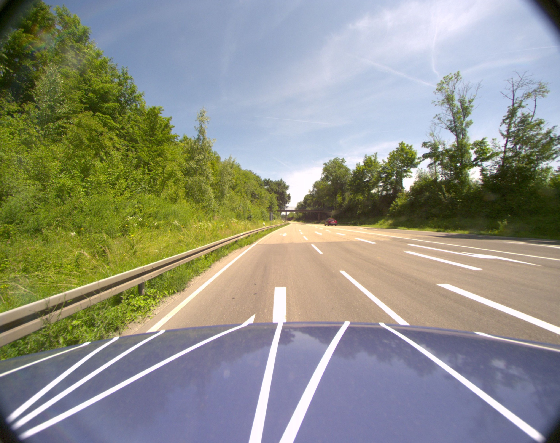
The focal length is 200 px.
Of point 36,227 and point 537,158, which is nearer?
point 36,227

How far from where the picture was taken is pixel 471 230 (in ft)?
62.1

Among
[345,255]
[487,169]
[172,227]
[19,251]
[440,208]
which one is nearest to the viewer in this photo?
[19,251]

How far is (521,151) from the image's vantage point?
17.2m

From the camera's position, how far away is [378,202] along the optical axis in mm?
40257

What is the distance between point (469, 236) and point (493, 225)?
18.5 ft

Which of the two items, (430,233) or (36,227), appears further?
(430,233)

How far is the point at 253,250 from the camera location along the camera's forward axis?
36.8 feet

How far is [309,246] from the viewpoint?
11.7m

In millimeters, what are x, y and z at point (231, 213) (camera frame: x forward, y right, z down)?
(28812, -7330, -1504)

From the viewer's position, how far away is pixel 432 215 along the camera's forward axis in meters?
25.2

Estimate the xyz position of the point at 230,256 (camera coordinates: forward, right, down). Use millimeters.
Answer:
(9570, -2473, 1572)

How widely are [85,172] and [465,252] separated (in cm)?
1766

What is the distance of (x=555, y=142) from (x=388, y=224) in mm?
19781

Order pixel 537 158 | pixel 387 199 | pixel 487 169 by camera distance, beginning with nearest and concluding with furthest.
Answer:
1. pixel 537 158
2. pixel 487 169
3. pixel 387 199

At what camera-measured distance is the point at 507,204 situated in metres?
17.2

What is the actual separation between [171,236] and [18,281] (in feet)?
22.0

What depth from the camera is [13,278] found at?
4272 mm

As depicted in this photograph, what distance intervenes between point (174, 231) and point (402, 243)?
554 inches

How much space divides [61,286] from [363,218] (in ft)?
159

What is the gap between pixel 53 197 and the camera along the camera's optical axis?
23.0 ft

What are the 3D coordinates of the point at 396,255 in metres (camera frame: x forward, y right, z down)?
(8.40, 4.95, 1.35)

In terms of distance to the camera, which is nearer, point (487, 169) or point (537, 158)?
point (537, 158)
